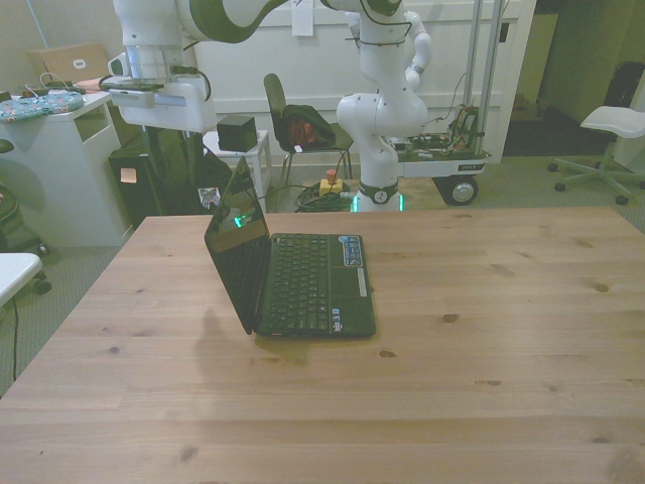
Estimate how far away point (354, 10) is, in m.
0.87
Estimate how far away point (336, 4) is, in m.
0.87
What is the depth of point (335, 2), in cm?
86.8
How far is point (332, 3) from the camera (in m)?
0.88
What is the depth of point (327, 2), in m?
0.89
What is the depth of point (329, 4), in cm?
89.1
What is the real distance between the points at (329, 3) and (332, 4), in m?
0.008
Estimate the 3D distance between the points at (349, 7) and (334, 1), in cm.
4.1
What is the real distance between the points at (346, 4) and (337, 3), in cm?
2.9
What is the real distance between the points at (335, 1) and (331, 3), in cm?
2.1
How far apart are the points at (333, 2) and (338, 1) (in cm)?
2.2
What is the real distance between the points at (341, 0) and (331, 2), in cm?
4.1
